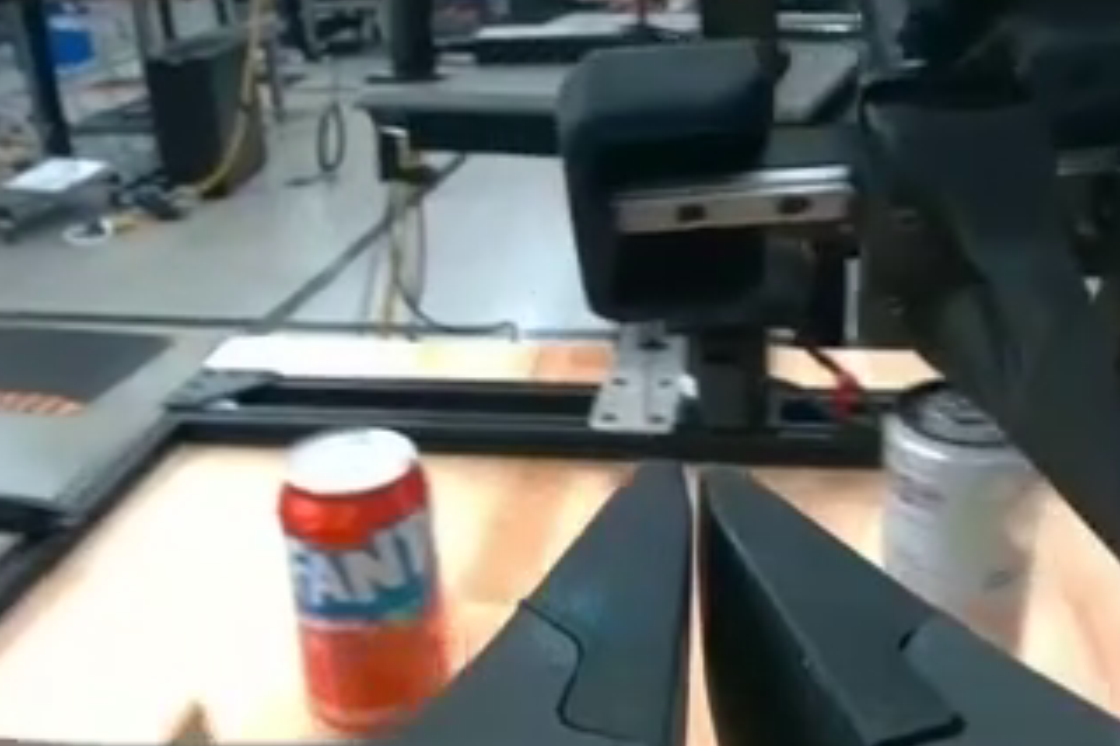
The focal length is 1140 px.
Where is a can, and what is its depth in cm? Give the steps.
Pixel: (355, 485)
Edges: (294, 589), (436, 570)
Size in pixels = √((436 - 294)² + (589 - 570)²) = 143 px
Actual size ≈ 5.8 cm
Depth = focal length × actual size / size in pixels = 1140 × 5.8 / 143 = 46.2 cm
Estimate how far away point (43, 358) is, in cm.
304.4
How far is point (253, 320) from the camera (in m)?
3.244
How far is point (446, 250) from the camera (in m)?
3.697
